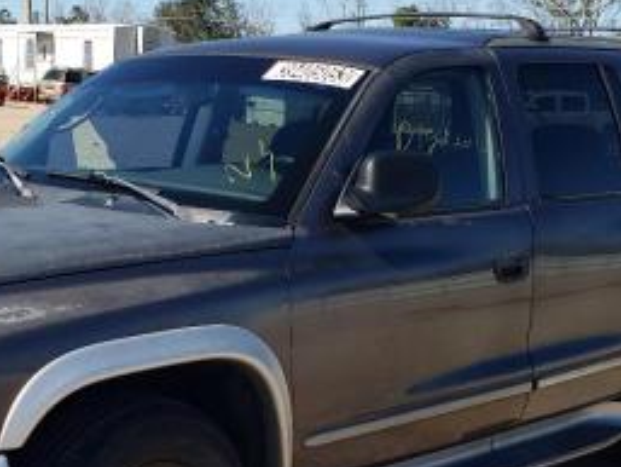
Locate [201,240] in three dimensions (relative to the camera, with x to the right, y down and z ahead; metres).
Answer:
(-0.32, 0.02, 3.61)

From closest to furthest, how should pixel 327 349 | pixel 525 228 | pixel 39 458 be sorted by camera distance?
pixel 39 458 < pixel 327 349 < pixel 525 228

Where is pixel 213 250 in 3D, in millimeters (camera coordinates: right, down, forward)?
(-282, 49, 3563)

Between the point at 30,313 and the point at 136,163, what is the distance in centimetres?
129

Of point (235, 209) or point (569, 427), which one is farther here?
point (569, 427)

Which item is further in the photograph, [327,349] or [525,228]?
[525,228]

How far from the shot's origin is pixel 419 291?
4033mm

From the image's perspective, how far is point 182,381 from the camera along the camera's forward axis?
3.57 metres

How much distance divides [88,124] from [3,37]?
64097mm

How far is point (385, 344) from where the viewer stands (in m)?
3.94

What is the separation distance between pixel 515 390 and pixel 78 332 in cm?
198

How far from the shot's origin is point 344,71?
423 cm

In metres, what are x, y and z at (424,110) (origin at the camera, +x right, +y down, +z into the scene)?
(0.38, -0.42, 4.32)

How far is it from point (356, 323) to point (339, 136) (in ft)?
2.00

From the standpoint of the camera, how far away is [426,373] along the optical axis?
412 cm

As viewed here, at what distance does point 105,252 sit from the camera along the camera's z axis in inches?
135

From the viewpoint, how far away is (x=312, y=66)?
4.31 meters

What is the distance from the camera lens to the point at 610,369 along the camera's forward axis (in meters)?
5.00

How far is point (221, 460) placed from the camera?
3455mm

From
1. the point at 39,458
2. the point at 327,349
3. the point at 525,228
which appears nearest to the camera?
the point at 39,458

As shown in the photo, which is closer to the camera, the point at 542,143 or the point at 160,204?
the point at 160,204

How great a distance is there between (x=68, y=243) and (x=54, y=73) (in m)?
55.3

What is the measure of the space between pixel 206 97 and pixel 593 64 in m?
1.69
